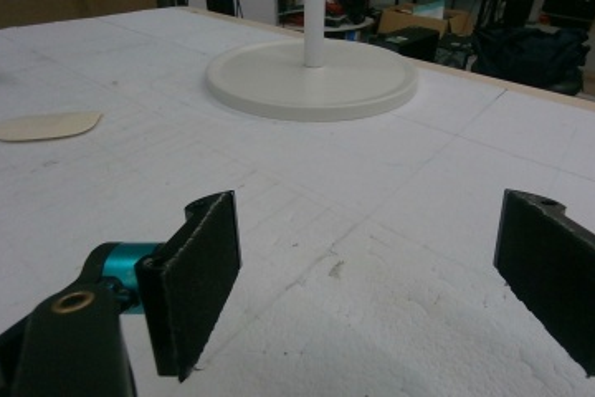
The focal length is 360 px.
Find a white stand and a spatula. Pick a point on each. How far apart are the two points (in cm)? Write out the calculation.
White stand: pixel (321, 80), depth: about 32.6 cm
Spatula: pixel (40, 128), depth: about 26.3 cm
Offset across the image: about 21.3 cm
Depth offset = 32.6 - 26.3 = 6.3 cm
Straight-line distance = sqrt(offset across the image^2 + depth offset^2) = sqrt(21.3^2 + 6.3^2) = 22.2 cm
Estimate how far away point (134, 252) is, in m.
0.074
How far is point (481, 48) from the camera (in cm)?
108.2
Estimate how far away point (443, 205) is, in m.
0.204
